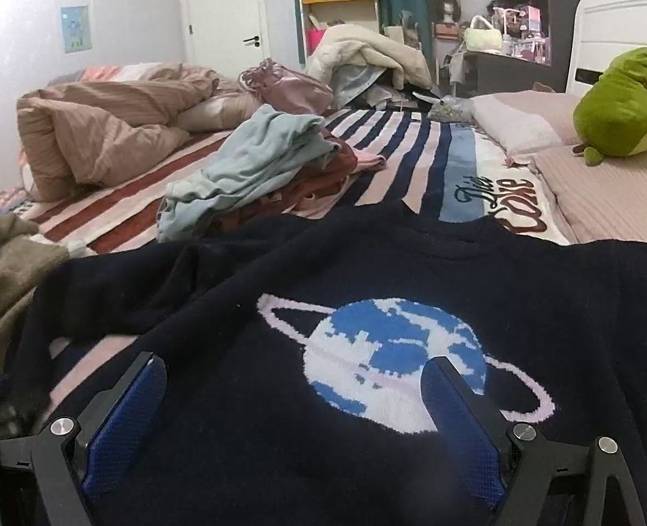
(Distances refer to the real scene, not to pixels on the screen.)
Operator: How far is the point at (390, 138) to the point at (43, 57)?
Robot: 2514 mm
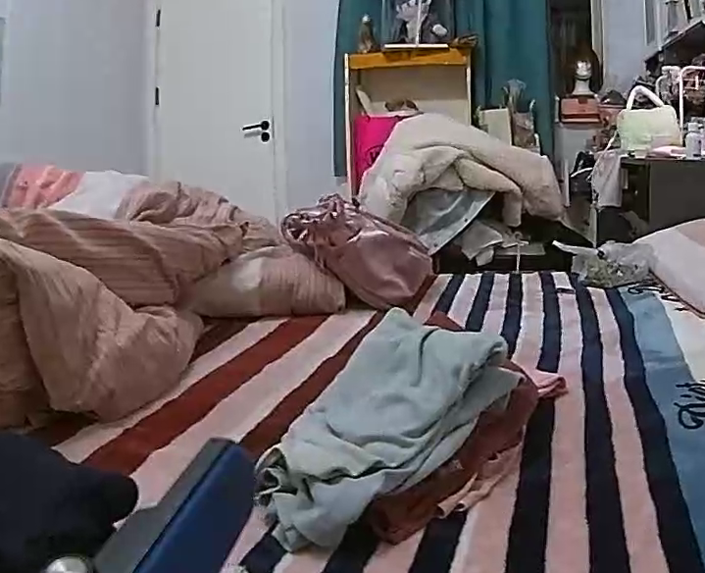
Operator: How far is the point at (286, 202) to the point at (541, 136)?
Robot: 1477 mm
